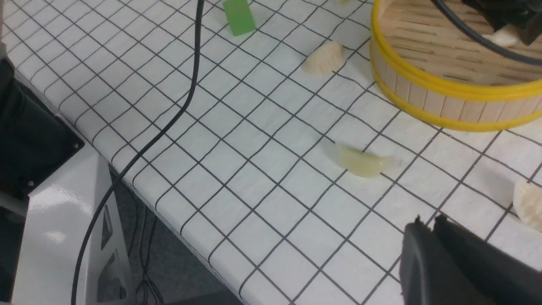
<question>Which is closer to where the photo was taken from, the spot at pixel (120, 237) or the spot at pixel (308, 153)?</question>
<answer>spot at pixel (308, 153)</answer>
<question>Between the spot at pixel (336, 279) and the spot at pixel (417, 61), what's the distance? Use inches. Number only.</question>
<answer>10.0</answer>
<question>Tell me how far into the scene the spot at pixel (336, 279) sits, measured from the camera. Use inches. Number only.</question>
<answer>14.2</answer>
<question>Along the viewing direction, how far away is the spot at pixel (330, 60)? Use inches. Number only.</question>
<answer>18.9</answer>
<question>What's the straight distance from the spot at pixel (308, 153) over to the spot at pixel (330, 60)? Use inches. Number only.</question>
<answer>5.1</answer>
